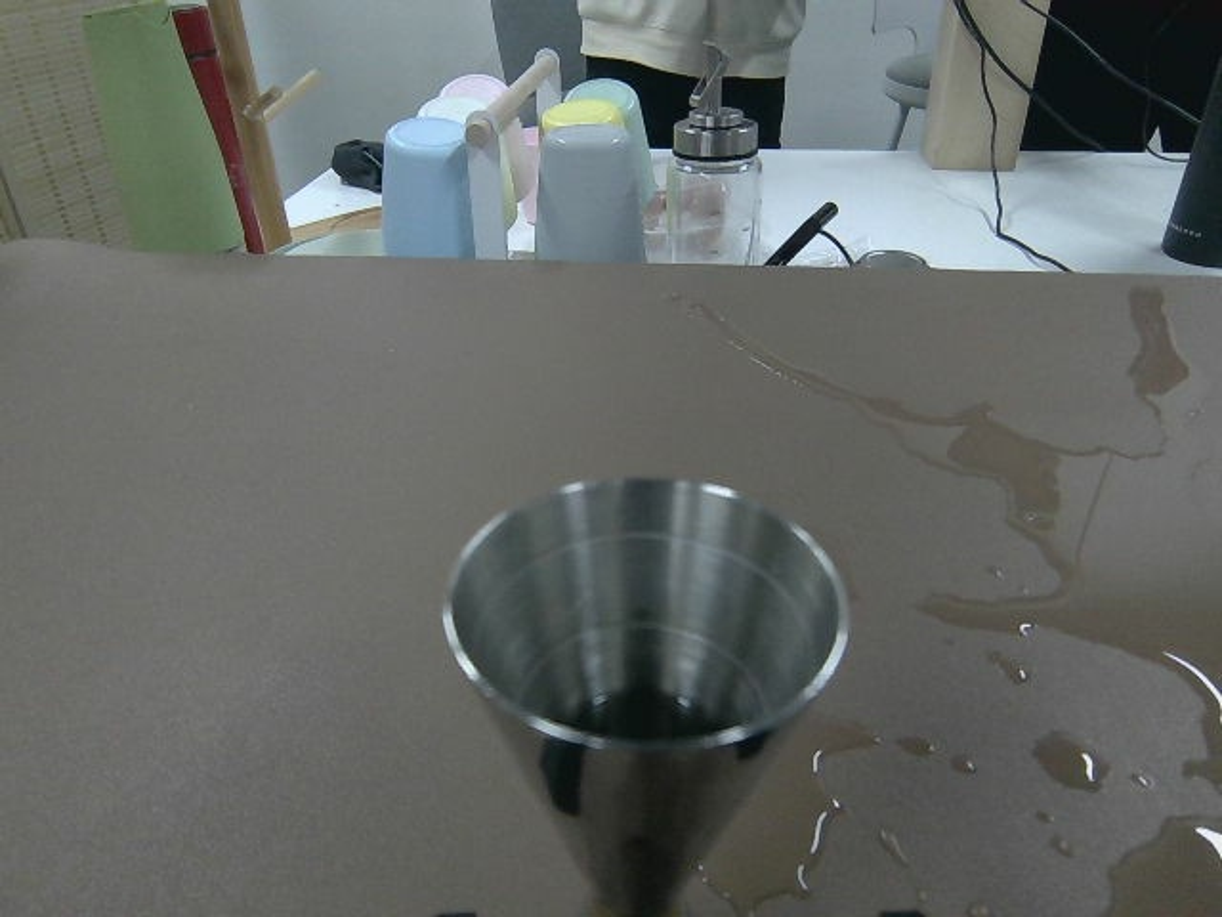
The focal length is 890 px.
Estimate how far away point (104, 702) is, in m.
0.244
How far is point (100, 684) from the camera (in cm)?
24.9
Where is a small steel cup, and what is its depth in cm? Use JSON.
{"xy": [642, 625], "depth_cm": 13.0}
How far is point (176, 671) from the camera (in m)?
0.253
